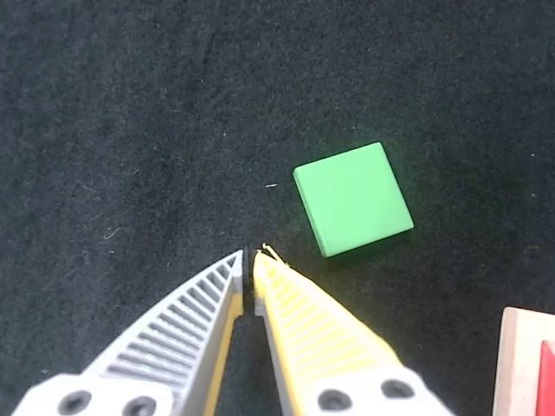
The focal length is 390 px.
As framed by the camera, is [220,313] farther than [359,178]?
No

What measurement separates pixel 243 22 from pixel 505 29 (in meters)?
0.11

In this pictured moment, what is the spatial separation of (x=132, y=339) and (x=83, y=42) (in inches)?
4.89

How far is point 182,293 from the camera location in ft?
0.36

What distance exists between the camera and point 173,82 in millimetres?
158

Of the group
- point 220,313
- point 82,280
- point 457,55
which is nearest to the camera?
point 220,313

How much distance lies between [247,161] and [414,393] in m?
0.10

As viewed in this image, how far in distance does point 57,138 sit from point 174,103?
0.151 feet

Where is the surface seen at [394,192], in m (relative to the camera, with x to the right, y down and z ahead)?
(0.046, -0.004, 0.146)

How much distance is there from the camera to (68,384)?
74 millimetres

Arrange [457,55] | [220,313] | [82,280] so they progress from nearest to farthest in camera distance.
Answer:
[220,313], [82,280], [457,55]

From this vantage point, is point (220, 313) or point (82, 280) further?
point (82, 280)

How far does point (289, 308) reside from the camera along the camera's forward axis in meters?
0.10

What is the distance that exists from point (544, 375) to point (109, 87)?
19.5cm

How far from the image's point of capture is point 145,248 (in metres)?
0.15

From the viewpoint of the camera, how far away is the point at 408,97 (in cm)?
16.2

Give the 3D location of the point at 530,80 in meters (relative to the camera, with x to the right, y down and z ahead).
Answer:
(0.110, -0.052, 0.166)

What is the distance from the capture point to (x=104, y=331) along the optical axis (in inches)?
5.54

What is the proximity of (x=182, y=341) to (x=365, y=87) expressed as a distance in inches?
4.77

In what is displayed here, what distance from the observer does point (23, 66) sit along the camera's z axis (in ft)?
0.51

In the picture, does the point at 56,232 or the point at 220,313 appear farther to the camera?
the point at 56,232

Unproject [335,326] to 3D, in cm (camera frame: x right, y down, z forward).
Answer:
(1.6, 3.0, 9.5)

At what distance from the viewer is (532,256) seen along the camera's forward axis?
154 millimetres
